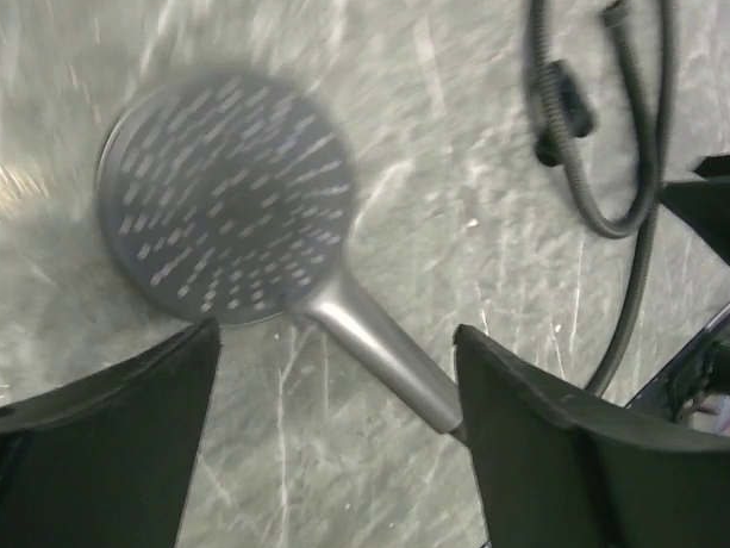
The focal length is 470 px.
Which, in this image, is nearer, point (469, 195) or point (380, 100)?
point (380, 100)

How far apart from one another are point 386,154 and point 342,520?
0.233 m

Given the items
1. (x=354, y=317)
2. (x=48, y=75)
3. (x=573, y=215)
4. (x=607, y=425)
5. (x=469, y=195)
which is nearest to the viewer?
(x=607, y=425)

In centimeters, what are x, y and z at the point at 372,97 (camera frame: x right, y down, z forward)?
(0.4, -10.6, 28.0)

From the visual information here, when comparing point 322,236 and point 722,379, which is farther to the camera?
point 722,379

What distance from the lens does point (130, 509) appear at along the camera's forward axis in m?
0.091

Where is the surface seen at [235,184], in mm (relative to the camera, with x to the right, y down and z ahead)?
(-58, -40, 207)

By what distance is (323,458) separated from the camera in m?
0.282

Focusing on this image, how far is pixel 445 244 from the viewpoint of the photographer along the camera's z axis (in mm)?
324

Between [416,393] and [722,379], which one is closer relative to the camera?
[416,393]

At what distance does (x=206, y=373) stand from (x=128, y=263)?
0.094 metres

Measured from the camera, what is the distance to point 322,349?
0.275 m

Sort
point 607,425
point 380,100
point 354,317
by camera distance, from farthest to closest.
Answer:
1. point 380,100
2. point 354,317
3. point 607,425

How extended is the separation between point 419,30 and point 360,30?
0.152ft

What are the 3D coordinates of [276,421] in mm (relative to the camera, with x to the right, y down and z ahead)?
(-50, 83, 263)

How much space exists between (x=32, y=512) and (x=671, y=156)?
0.594 meters

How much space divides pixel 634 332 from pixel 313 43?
0.430 m

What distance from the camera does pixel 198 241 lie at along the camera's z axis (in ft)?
0.674

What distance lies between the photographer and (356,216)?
0.920 ft

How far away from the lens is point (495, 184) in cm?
34.7

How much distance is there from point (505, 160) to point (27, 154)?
0.295 meters

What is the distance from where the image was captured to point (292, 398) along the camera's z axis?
0.267 meters

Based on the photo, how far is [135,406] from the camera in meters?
0.091
